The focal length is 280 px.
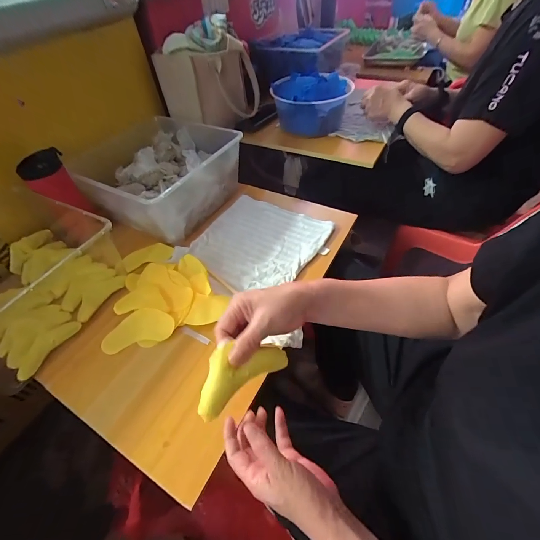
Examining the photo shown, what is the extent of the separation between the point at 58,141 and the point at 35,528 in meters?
0.990

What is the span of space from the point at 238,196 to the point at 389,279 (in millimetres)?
447

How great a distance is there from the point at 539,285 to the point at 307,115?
2.233ft

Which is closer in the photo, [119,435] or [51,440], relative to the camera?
[119,435]

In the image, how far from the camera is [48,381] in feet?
1.457

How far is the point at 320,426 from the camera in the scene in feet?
1.426

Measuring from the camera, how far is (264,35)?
1138 millimetres

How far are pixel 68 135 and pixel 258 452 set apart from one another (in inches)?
37.99

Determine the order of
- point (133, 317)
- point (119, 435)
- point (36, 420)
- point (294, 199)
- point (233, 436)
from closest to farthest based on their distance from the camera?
point (233, 436) < point (119, 435) < point (133, 317) < point (294, 199) < point (36, 420)

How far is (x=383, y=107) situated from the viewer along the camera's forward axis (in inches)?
30.35

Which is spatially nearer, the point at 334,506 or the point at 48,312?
the point at 334,506

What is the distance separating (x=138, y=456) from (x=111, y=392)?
11.0cm

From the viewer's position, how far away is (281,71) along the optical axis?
3.282ft

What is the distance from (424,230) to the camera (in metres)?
0.852

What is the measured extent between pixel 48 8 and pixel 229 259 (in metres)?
0.627

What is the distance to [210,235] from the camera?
0.625 m

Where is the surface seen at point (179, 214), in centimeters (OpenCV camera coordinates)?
(-19.2, -11.8, 59.9)

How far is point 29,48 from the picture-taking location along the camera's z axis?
62.8 cm

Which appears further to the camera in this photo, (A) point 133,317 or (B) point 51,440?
(B) point 51,440

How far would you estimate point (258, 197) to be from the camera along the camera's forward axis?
28.19 inches

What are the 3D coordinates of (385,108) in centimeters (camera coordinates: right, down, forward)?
(31.7, -44.1, 77.3)

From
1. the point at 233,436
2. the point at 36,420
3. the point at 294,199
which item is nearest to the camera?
the point at 233,436

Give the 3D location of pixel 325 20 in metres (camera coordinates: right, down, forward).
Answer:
(0.260, -1.163, 1.318)
